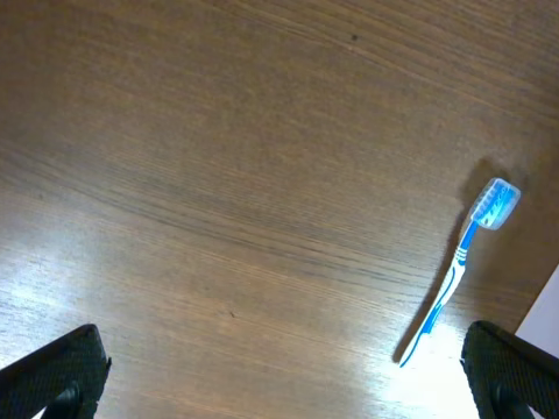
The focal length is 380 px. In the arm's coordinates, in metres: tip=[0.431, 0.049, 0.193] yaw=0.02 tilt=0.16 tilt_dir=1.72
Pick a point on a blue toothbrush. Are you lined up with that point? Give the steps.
Blue toothbrush: at (499, 198)
Spot straight below the gripper: (293, 175)
Offset right in the picture ≈ 0.152 m
Offset up in the picture ≈ -0.012 m
Picture right, in the arm's axes = (cos(yaw), sin(yaw)) = (cos(0.02), sin(0.02)) = (1.000, 0.020)
Picture up, in the arm's axes = (-sin(yaw), cos(yaw)) = (-0.020, 1.000)
Move = offset right × picture right + offset up × picture up = 0.152 × (1.000, 0.020) + (-0.012) × (-0.020, 1.000) = (0.152, -0.009) m
New position = tip + move = (0.431, 0.049) + (0.152, -0.009) = (0.583, 0.040) m
Length of the move = √(0.152² + (-0.009)²) = 0.152 m
Lined up (within 0.02 m)? 0.152 ≥ 0.02, so no
